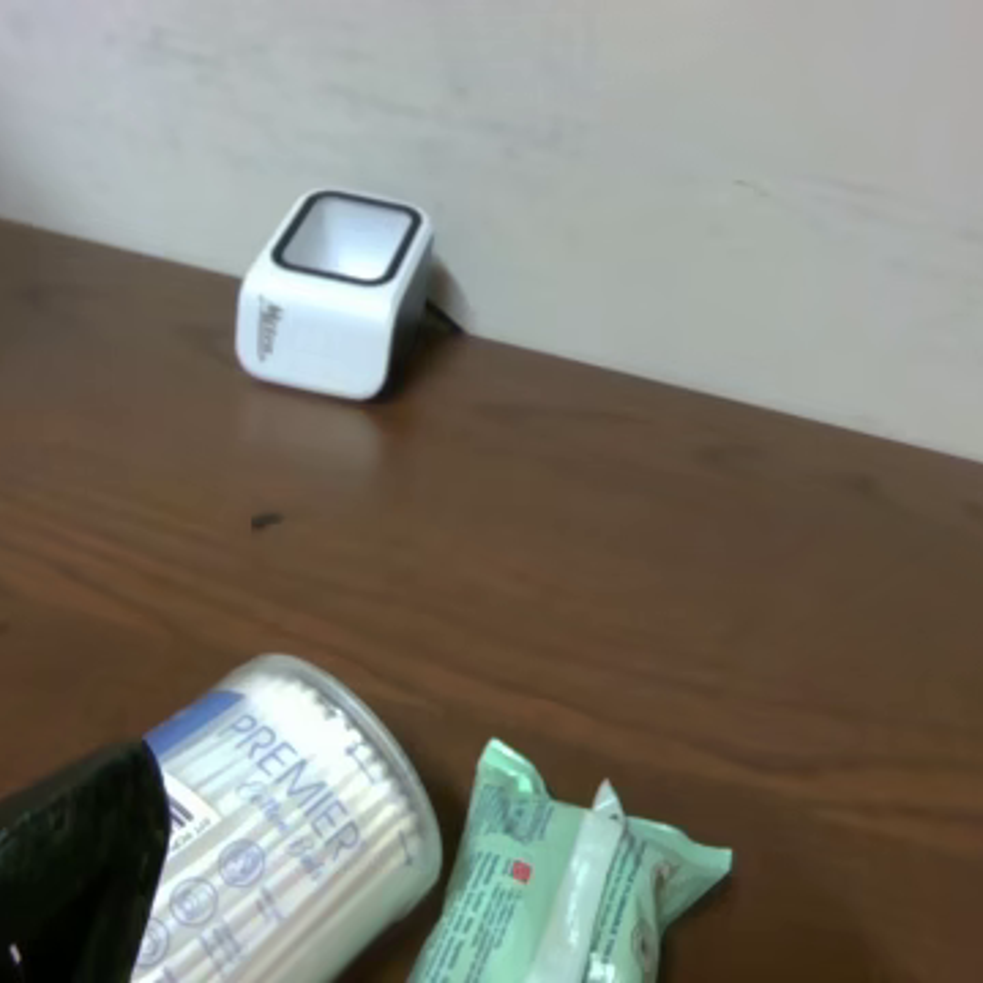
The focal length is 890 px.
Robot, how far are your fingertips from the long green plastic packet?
159 millimetres
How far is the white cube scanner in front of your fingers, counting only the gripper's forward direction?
408 millimetres
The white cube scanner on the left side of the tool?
yep
